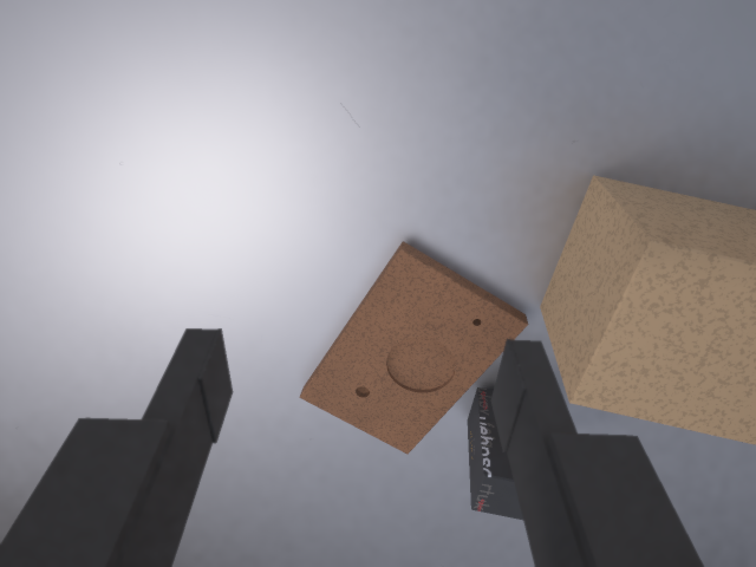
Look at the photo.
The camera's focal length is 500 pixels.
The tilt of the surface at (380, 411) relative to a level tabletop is 0°.
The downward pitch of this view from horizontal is 61°.
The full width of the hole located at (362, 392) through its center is 0.9 centimeters.
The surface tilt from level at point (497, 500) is 0°.
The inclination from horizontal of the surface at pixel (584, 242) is 90°.
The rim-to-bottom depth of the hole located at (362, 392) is 0.4 centimeters.
